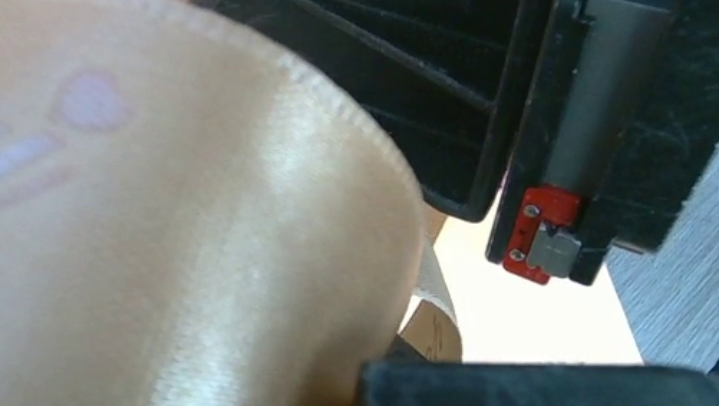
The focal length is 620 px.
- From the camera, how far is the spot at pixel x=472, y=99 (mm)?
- 102 mm.
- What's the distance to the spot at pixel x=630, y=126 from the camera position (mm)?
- 76 mm.
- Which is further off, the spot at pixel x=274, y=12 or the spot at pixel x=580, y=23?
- The spot at pixel x=274, y=12.
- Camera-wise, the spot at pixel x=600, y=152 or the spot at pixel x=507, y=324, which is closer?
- The spot at pixel x=600, y=152.
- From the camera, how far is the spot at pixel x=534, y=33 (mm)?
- 84 mm.
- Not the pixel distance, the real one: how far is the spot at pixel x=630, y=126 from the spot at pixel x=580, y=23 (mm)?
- 14 mm.
